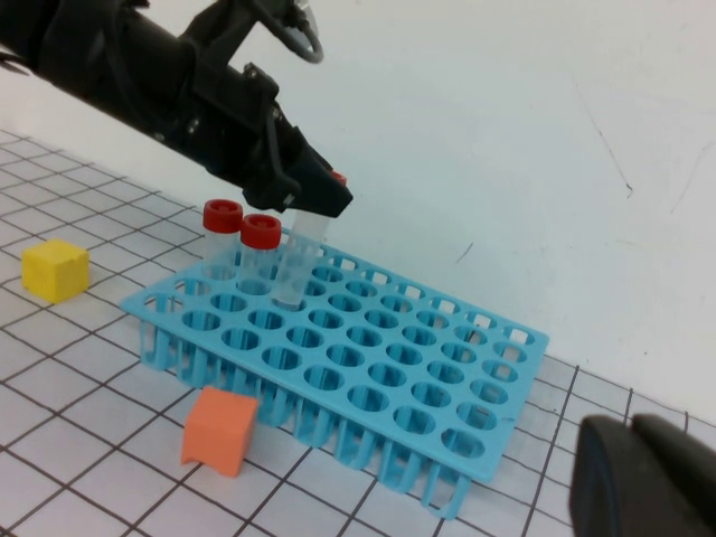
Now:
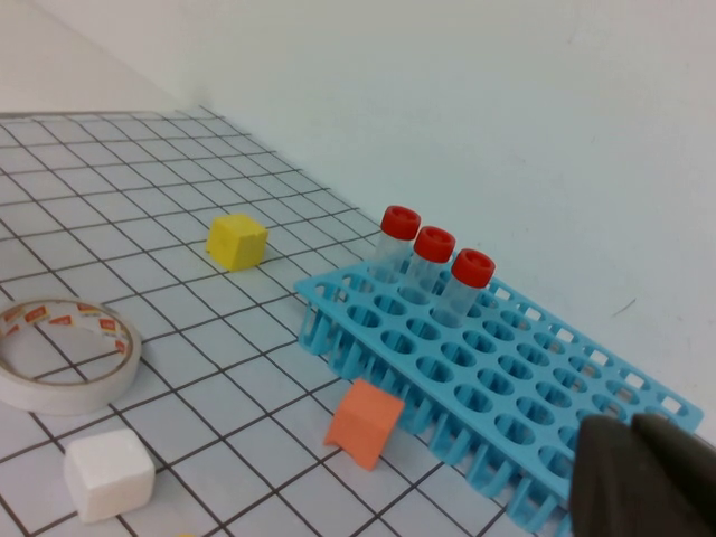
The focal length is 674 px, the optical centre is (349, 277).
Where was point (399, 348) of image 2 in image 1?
[246, 344]
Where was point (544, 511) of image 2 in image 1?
[411, 468]
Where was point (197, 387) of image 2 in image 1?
[30, 438]
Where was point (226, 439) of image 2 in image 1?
[70, 486]
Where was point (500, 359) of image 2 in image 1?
[349, 332]
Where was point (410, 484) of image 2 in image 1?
[279, 480]
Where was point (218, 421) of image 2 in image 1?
[60, 469]
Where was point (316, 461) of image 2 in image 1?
[174, 483]
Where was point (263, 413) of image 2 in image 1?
[110, 448]
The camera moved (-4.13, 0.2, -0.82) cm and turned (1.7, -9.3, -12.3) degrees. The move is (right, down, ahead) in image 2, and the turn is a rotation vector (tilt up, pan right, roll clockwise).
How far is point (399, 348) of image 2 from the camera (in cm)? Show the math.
Match in image 1: (246, 344)
Lens distortion: small
With the camera's turn undone = (246, 344) rotated by (-1.7, 9.3, 12.3) degrees = (341, 352)
Disparity in x = 341 - 399 = -58 px
Pixels from centre = 341 - 349 = -8 px
Depth = (focal length * move right - pixels from centre * move ahead) / disparity = (674 * (-4.13) - (-8) * (-0.82)) / (-58) = (-2783.62 - 6.56) / (-58) = -2790.18 / (-58) = 48.1 cm
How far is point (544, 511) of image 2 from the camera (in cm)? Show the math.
Match in image 1: (411, 468)
Lens distortion: small
With the camera's turn undone = (411, 468) rotated by (-1.7, 9.3, 12.3) degrees = (478, 516)
Disparity in x = 478 - 544 = -66 px
Pixels from centre = 478 - 349 = 129 px
Depth = (focal length * move right - pixels from centre * move ahead) / disparity = (674 * (-4.13) - 129 * (-0.82)) / (-66) = (-2783.62 - (-105.78)) / (-66) = -2677.84 / (-66) = 40.6 cm
